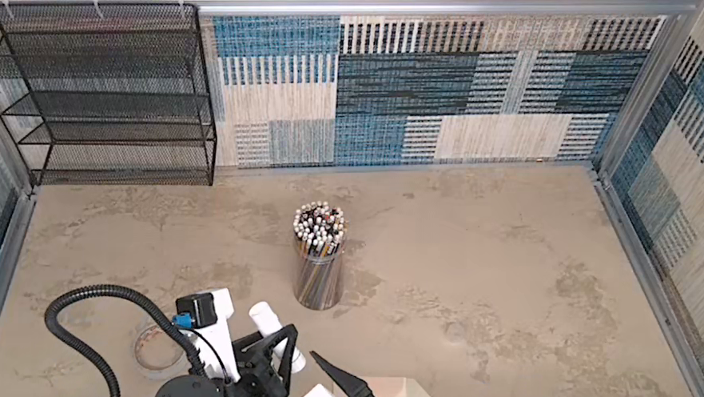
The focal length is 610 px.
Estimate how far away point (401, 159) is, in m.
1.257
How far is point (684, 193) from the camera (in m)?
1.025
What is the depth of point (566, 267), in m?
1.076
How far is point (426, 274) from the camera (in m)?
1.064
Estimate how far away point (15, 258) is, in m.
1.113
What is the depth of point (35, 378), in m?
0.953
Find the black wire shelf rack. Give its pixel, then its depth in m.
(82, 94), 1.117 m
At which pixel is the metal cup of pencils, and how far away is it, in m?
(318, 227), 0.893 m
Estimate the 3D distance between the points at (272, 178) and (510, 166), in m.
0.492
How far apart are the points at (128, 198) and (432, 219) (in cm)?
59.2
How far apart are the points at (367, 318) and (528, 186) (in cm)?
45.7
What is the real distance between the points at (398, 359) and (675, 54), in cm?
70.1
